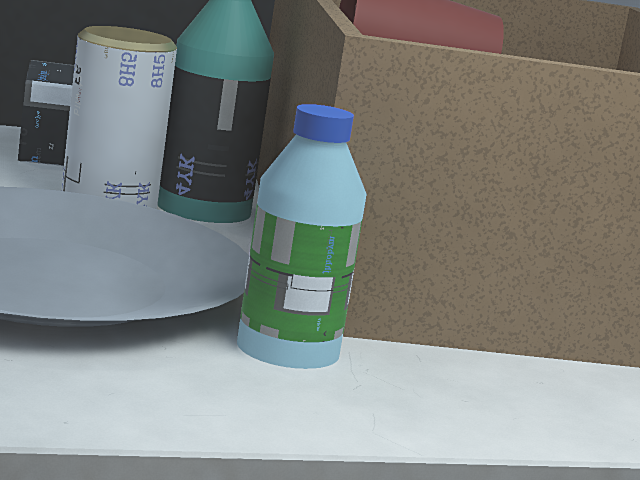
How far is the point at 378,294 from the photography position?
2.666 feet

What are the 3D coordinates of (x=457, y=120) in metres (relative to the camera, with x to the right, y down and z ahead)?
(0.075, -0.066, 0.788)

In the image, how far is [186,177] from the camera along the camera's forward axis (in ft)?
3.258

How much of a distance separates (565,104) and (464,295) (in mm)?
122

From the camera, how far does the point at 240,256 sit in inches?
33.97

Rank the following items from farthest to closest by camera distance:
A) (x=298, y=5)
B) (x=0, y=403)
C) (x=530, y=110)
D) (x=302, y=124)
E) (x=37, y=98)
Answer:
(x=37, y=98) → (x=298, y=5) → (x=530, y=110) → (x=302, y=124) → (x=0, y=403)

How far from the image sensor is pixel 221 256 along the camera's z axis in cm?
86.9

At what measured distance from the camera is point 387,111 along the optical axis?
78.2cm

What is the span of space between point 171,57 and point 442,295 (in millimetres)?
264

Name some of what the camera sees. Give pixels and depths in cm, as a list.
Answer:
- can (119, 114): 94.1 cm

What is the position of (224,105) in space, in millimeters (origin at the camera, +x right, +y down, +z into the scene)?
(-65, -91, 977)

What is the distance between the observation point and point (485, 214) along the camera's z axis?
0.806 m

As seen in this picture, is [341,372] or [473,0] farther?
[473,0]

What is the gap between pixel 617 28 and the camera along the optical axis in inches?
46.61

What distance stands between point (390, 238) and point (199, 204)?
0.229 metres

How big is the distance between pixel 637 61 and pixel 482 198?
0.400 meters

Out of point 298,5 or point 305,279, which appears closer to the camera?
point 305,279

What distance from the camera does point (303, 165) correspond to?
29.07 inches
